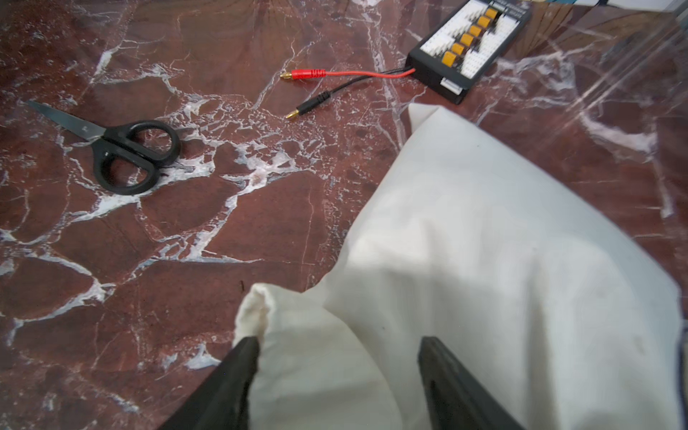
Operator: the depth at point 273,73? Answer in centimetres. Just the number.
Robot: 25.2
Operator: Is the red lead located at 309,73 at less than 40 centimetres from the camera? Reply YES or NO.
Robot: YES.
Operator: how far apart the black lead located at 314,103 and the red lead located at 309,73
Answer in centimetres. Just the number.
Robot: 3.7
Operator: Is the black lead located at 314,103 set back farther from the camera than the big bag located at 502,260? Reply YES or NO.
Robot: YES.
